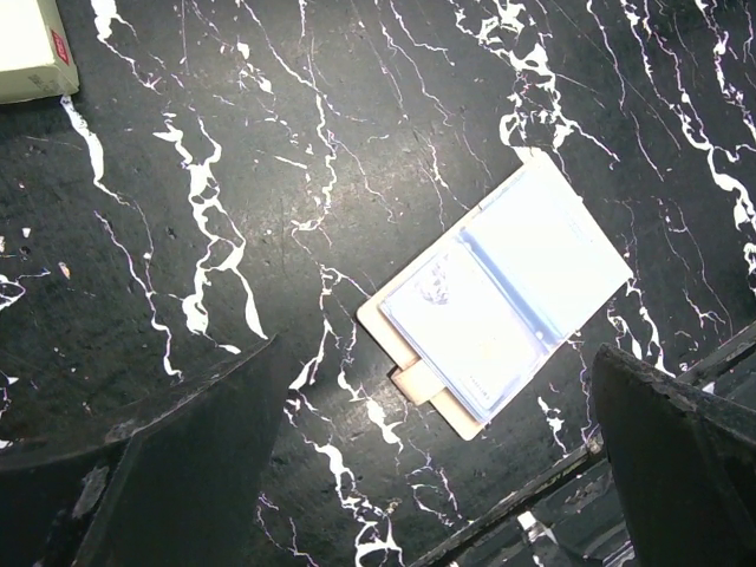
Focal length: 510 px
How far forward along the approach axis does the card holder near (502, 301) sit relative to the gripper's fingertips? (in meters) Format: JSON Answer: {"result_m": 0.110}
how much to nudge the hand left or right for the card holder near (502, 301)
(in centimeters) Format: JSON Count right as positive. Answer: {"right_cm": 3.8}
